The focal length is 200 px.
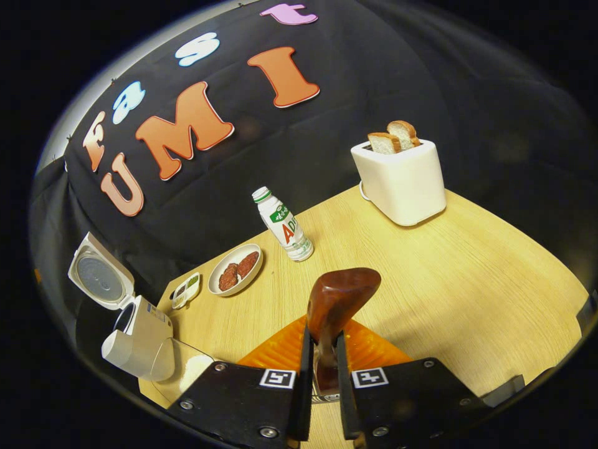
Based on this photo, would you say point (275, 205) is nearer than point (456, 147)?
Yes

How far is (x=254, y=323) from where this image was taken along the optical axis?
1.105 ft

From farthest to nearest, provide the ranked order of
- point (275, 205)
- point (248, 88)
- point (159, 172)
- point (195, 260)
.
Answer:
point (195, 260)
point (159, 172)
point (248, 88)
point (275, 205)

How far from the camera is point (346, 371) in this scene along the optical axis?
66 mm

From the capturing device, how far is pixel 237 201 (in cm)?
69.4

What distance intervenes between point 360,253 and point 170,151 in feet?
2.376

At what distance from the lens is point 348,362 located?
0.074 m

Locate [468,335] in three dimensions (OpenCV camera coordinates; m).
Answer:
(0.185, 0.144, 0.127)

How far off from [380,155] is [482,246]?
23.8 cm

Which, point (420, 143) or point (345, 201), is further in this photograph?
point (345, 201)

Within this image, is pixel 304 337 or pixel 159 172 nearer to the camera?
pixel 304 337

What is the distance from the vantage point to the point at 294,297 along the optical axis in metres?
0.347

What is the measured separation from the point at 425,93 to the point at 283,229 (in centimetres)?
74.3

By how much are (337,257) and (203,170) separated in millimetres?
563

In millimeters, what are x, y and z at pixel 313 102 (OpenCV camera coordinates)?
(32, -446, 531)

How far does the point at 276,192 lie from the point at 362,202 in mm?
308

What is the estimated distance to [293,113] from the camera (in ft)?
1.801

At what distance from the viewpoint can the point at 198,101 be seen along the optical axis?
1.612 feet

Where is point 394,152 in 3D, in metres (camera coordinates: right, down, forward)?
(0.154, -0.137, 0.282)

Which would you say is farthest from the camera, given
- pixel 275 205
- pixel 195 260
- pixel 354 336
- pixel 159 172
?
pixel 195 260

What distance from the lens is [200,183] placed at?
647 mm

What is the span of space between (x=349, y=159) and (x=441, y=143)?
0.393m

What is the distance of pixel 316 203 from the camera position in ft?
2.348
